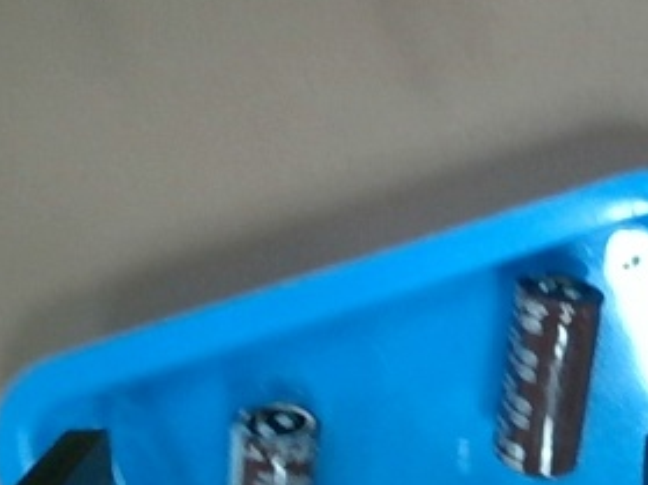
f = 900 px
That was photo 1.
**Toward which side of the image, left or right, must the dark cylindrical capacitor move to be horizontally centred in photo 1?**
Left.

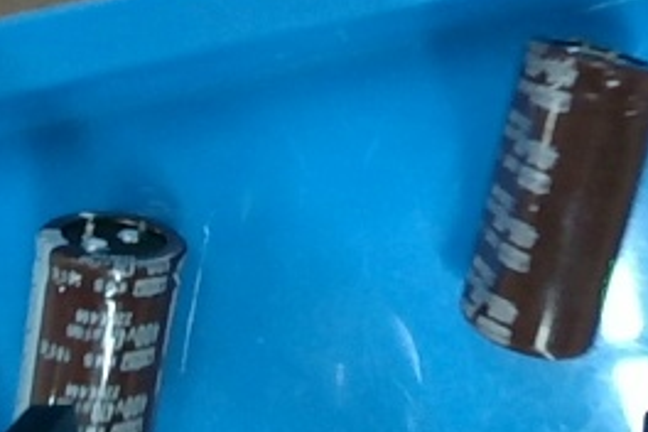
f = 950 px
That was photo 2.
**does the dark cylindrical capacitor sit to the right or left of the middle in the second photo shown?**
Right.

